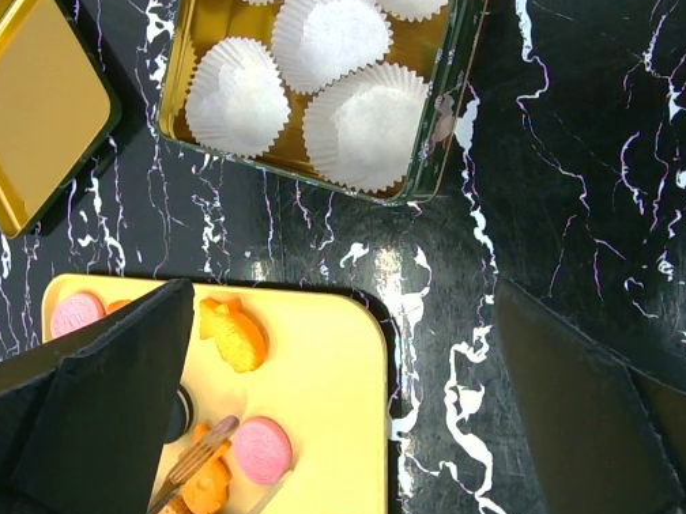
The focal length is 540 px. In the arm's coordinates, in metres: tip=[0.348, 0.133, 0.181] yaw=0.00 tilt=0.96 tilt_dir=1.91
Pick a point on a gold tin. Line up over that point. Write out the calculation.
Gold tin: pixel (445, 150)
Going straight down, the gripper lands at: (478, 259)
Error right in the image ≈ -0.015 m
Error up in the image ≈ 0.062 m
Image right, in the arm's axes = (cos(yaw), sin(yaw)) = (cos(0.00), sin(0.00)) = (1.000, 0.000)
Image up, in the arm's axes = (-sin(yaw), cos(yaw)) = (0.000, 1.000)
Move = error right × image right + error up × image up = -0.015 × (1.000, 0.000) + 0.062 × (0.000, 1.000) = (-0.015, 0.062) m
New position = tip + move = (0.348, 0.133) + (-0.015, 0.062) = (0.333, 0.195) m
Length of the move = √((-0.015)² + 0.062²) = 0.064 m
Already lined up (within 0.02 m)? 0.064 ≥ 0.02, so no
